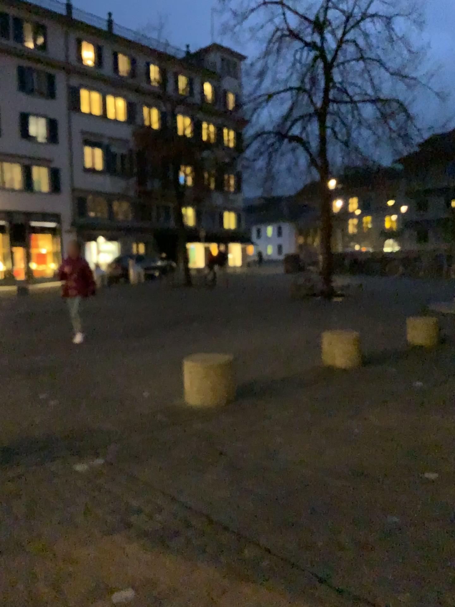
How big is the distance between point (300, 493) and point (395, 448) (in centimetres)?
106

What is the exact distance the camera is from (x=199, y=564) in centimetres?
225

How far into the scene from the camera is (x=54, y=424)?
4160mm

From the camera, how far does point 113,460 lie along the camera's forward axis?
3.44 m

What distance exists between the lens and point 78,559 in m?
2.29

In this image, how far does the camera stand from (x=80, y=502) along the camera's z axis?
9.29ft

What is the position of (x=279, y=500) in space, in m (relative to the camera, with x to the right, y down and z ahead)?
(0.30, 1.15, 2.88)

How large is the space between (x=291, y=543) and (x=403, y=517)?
0.68 metres

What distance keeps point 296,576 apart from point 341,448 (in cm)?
159

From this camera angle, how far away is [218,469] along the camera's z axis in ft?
10.8

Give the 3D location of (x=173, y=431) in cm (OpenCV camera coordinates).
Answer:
(-43, 107, 404)

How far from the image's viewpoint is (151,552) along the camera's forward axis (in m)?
2.35

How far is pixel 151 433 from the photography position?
13.1 ft

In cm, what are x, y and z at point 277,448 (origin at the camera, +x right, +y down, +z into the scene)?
(37, 110, 369)

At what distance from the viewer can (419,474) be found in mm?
3232
